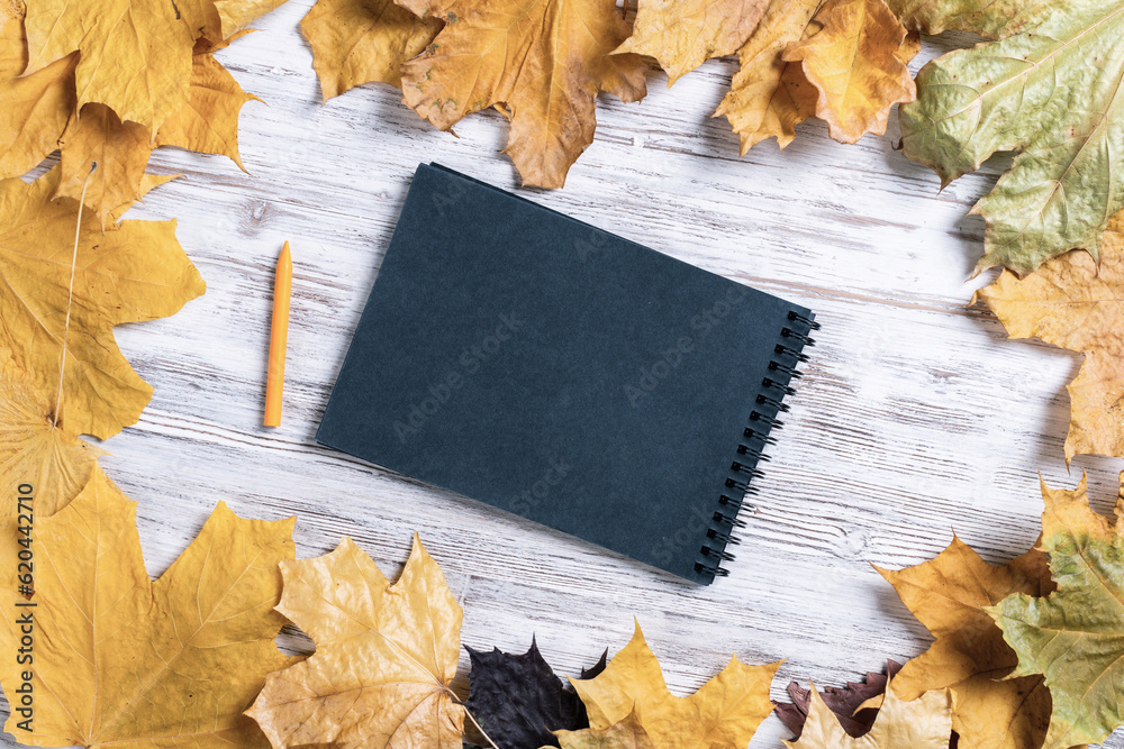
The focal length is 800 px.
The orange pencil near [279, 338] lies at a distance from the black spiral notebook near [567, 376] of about 5.7 inches.
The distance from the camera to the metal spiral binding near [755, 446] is 15.8 inches.
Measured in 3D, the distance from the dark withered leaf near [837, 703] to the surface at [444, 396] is 10.0 inches.
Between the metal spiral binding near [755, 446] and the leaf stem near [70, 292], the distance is 13.5 inches.
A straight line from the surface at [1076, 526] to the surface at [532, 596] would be 10.5 inches long.
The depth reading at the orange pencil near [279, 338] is 15.6 inches.
